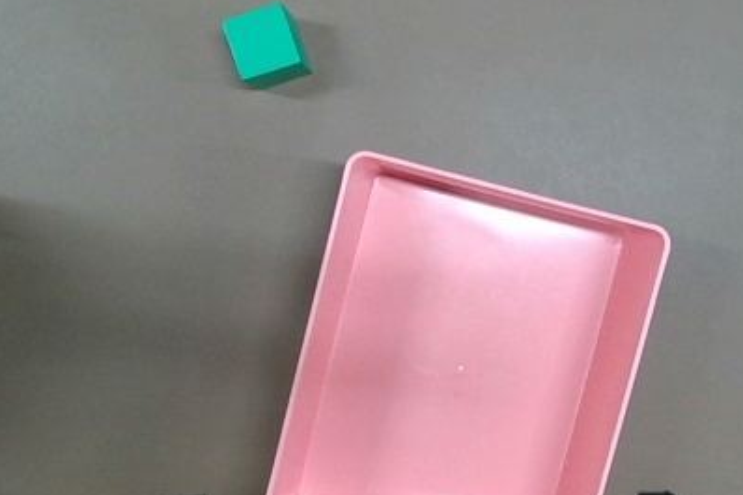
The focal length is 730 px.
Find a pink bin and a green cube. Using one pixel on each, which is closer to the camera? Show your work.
Pink bin: pixel (482, 309), depth: about 62.3 cm
Green cube: pixel (267, 47), depth: about 55.9 cm
Depths: 55.9 < 62.3
Answer: green cube
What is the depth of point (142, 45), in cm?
60.3
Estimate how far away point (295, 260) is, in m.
0.62
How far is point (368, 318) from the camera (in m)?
0.62
